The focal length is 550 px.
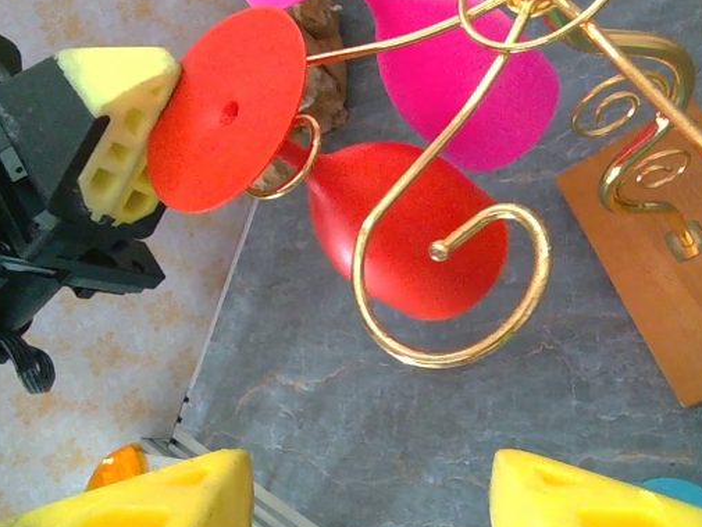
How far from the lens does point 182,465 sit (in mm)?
84

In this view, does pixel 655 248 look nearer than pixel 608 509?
No

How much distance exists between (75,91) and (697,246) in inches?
15.85

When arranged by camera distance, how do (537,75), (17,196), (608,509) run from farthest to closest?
(537,75), (17,196), (608,509)

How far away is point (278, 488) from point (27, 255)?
477mm

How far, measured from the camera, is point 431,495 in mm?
482

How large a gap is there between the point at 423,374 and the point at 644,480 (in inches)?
8.13

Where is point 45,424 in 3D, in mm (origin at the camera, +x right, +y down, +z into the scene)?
(-378, 200, 679)

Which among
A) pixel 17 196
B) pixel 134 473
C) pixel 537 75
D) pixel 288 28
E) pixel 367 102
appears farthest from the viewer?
pixel 367 102

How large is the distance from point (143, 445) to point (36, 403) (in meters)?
0.161

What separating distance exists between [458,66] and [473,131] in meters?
0.041

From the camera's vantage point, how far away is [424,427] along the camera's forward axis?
1.662 feet

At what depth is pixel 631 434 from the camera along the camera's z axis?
39.7cm

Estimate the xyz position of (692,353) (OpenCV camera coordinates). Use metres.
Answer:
(0.241, 0.064, 0.371)

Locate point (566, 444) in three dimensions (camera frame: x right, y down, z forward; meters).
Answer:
(0.172, 0.144, 0.424)

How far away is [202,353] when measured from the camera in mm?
758

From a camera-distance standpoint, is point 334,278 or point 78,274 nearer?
point 78,274

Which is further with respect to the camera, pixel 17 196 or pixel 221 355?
pixel 221 355

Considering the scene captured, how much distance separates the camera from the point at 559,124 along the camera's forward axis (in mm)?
507

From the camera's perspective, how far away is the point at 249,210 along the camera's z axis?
0.843 metres

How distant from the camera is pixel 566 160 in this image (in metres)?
0.492

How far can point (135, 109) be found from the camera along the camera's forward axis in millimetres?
197

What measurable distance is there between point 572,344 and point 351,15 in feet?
1.773
